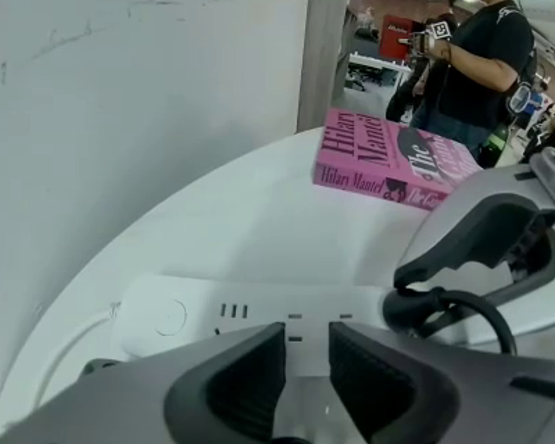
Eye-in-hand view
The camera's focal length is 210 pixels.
[INFO] distant one of the point at <272, 165>, the point at <369, 52>: the point at <369, 52>
[INFO] power strip (x, y): <199, 311>
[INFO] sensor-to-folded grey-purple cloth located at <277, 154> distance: not visible
